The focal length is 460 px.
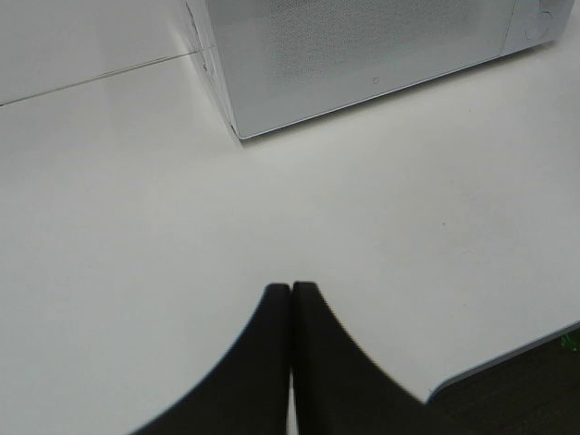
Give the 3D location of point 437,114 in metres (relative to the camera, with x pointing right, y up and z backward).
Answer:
(0.176, 0.124, -0.543)

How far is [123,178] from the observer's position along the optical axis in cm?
53.4

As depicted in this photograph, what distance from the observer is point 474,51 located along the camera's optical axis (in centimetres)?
55.1

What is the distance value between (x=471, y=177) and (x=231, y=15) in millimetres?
288

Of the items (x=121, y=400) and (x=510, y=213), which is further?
(x=510, y=213)

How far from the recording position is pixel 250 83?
0.475 m

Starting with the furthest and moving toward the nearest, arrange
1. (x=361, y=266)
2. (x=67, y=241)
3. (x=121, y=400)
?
(x=67, y=241) → (x=361, y=266) → (x=121, y=400)

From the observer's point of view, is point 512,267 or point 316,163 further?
point 316,163

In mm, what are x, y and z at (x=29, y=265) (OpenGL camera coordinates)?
(-262, -48, -466)

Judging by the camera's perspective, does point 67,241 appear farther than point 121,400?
Yes

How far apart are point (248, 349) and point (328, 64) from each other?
0.453 meters

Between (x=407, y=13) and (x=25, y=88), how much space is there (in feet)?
1.824

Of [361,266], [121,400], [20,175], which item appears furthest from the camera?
[20,175]

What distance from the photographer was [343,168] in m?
0.503

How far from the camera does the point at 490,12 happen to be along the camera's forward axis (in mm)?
517

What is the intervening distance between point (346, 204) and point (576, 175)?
0.761 ft

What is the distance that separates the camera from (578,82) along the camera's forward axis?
0.551m

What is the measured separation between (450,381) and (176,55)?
586mm

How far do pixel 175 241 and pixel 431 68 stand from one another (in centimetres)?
36.2

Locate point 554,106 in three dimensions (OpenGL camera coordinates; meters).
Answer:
(0.307, 0.129, -0.530)

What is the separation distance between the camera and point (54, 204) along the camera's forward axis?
518 mm

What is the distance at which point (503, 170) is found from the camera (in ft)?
1.562

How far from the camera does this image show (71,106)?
0.640 m
